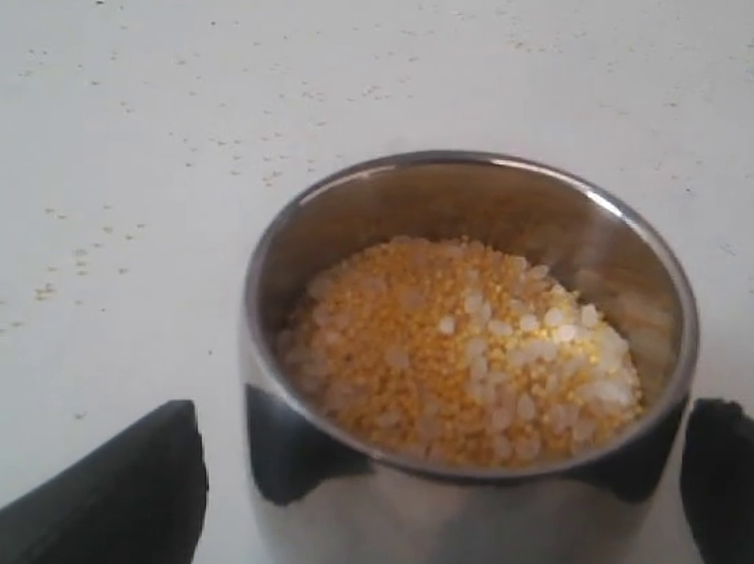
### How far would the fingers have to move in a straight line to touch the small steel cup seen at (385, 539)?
3.2 cm

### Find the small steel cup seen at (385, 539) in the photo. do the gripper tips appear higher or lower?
higher

